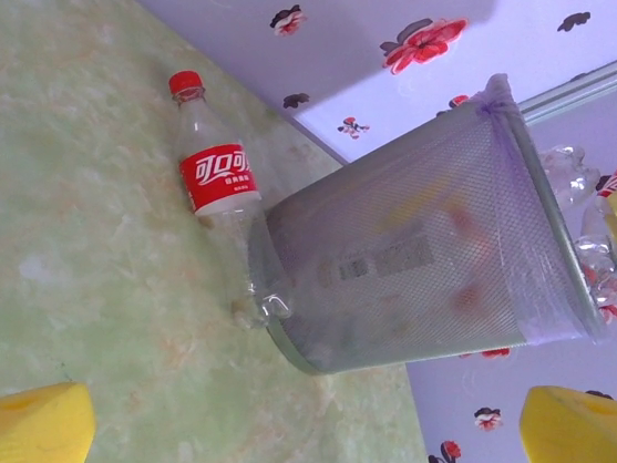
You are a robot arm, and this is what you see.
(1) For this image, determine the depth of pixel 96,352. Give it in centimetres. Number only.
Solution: 27.6
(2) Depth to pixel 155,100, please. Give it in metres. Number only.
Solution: 0.417
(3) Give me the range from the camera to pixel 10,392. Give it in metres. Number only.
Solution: 0.226
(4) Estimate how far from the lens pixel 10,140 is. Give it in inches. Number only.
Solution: 10.9
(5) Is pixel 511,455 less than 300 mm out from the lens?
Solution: No.
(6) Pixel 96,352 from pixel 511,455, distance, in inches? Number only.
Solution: 27.3
